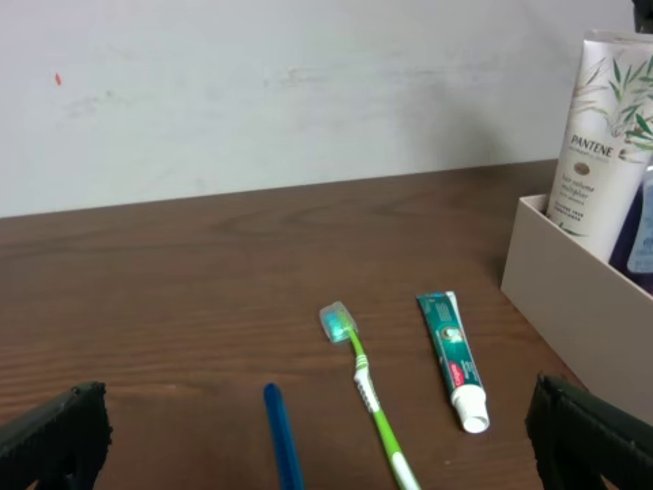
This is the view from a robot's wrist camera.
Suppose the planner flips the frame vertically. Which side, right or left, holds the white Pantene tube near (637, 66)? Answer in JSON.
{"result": "right"}
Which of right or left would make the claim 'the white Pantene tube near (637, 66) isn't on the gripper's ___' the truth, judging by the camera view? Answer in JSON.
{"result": "left"}
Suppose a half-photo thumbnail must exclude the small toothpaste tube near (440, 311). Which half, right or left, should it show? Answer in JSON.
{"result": "left"}
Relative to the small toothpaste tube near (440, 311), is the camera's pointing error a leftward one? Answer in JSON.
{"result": "yes"}
